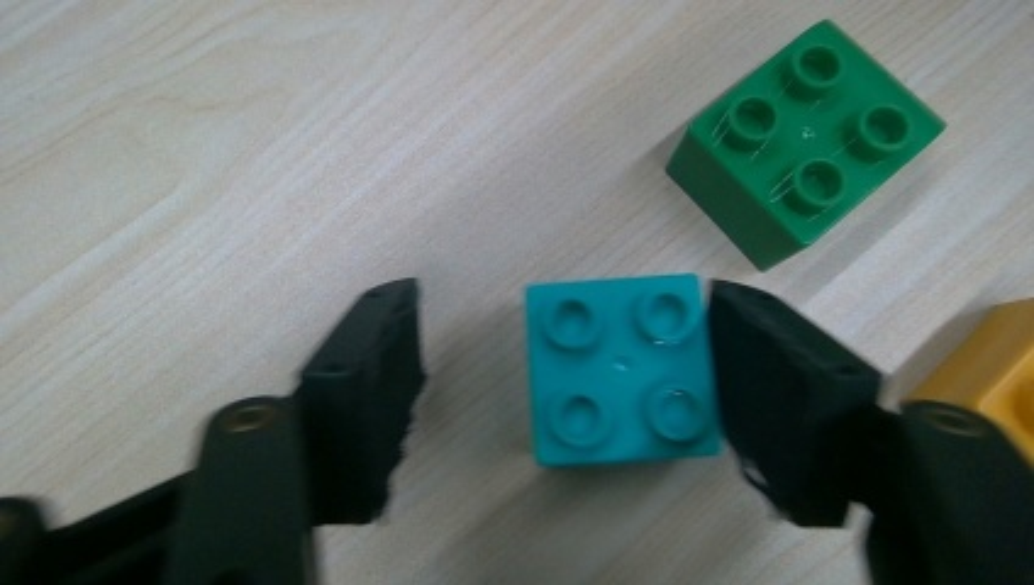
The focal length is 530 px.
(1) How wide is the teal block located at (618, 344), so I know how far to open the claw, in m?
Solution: ~0.030m.
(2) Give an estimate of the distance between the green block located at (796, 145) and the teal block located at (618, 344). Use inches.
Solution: ~2.0in.
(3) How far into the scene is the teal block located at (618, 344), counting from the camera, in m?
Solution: ~0.093m.
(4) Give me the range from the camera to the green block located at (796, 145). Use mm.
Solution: ~98mm.
